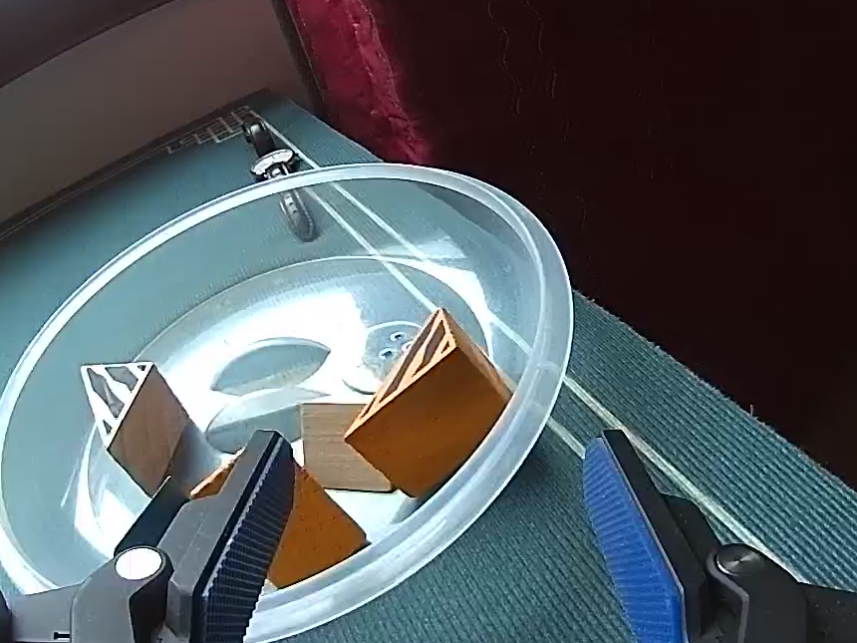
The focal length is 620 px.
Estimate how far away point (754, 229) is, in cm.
53.5
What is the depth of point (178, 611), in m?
0.066
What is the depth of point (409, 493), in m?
0.171
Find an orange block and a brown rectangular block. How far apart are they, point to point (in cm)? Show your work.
Orange block: at (441, 397), depth ≈ 16.4 cm
Brown rectangular block: at (331, 460), depth ≈ 17.6 cm
Gap across the image ≈ 4.0 cm
Depth gap = 17.6 − 16.4 = 1.2 cm
Total distance = √(gap across the image² + depth gap²) = √(4.0² + 1.2²) = 4.2 cm
